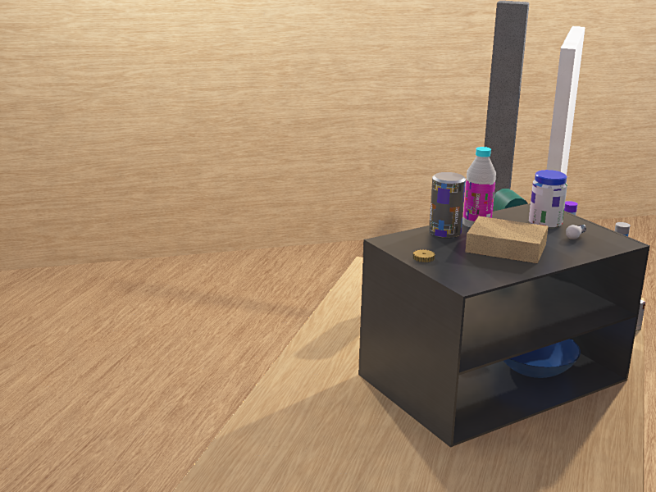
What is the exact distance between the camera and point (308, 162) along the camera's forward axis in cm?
430.6

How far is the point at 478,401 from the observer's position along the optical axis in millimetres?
1822

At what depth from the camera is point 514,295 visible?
1.934 m

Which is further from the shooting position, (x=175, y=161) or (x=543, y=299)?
(x=175, y=161)

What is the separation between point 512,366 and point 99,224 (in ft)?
8.812

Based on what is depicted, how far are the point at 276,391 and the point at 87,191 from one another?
2481mm

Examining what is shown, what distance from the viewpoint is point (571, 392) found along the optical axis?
186.2cm

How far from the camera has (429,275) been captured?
5.406ft

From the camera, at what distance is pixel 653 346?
355.1 cm

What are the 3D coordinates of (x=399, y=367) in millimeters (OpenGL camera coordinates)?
(141, -240, -1778)

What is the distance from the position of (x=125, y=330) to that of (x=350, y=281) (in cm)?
151.3

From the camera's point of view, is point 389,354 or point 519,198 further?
point 519,198

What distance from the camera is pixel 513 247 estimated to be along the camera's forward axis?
1.713m

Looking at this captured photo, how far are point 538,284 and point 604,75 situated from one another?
9.527 ft

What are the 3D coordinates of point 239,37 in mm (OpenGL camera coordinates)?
(-393, 923, -3996)

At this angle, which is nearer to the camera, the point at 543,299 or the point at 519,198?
the point at 543,299

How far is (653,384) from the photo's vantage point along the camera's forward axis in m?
3.281
